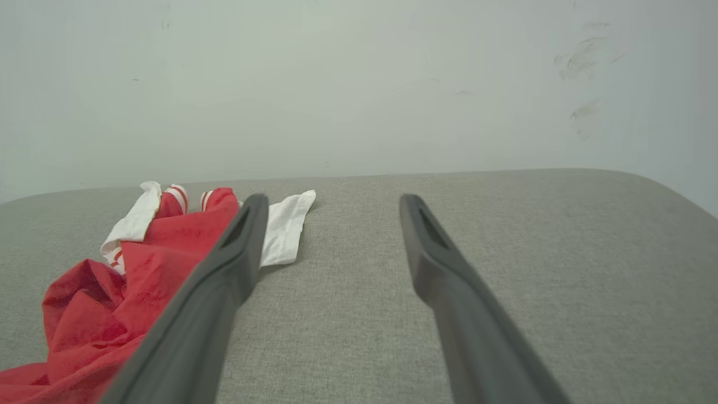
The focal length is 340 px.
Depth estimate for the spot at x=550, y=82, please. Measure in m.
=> 0.593 m
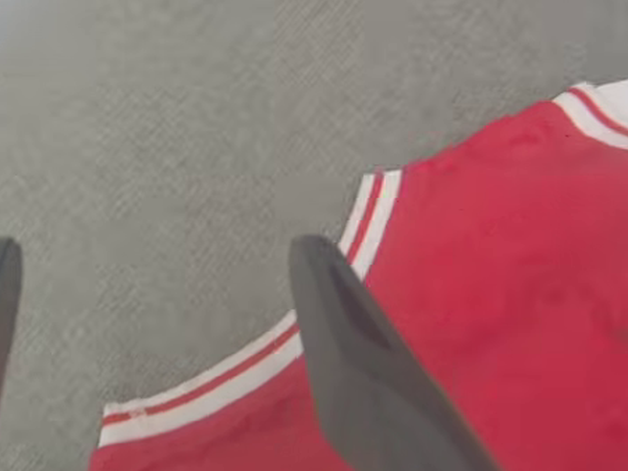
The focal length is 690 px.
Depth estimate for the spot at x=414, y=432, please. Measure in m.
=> 0.074 m
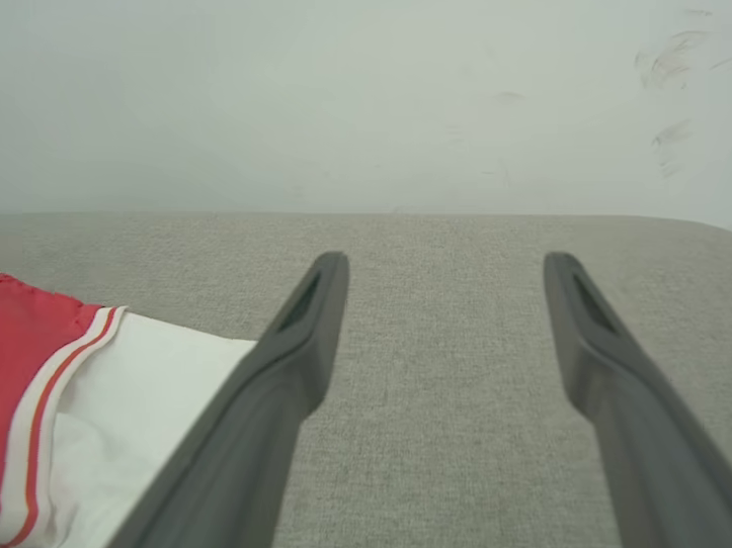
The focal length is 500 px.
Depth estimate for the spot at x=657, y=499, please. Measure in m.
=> 0.059 m
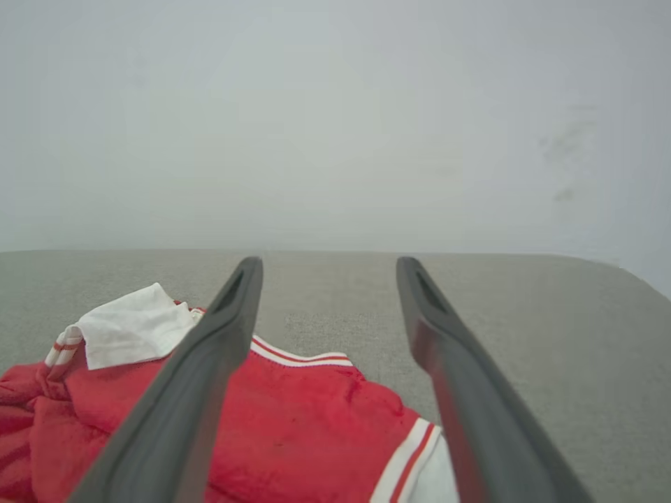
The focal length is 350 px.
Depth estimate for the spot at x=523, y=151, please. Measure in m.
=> 0.579 m
